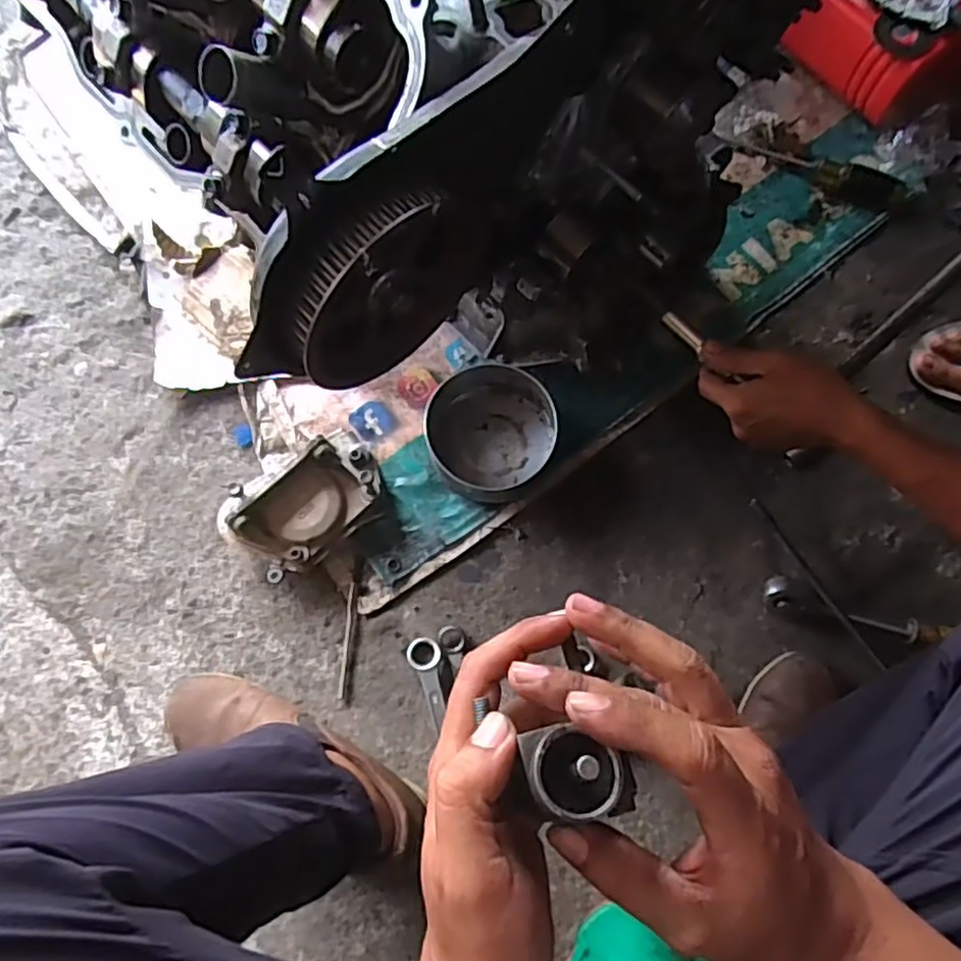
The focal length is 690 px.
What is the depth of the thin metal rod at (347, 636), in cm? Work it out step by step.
Endpoints: (354, 582), (342, 705)
Real size: about 13.4 cm
Apparent size = sqrt((354 - 342)^2 + (705 - 582)^2) = 124 px
Distance from the camera = focal length * real size / apparent size = 690 * 13.4 / 124 = 74.6 cm
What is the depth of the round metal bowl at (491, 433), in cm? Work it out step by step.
Endpoints: (491, 362), (491, 503)
Real size: about 16.0 cm
Apparent size = 503 - 362 = 141 px
Distance from the camera = focal length * real size / apparent size = 690 * 16.0 / 141 = 78.3 cm
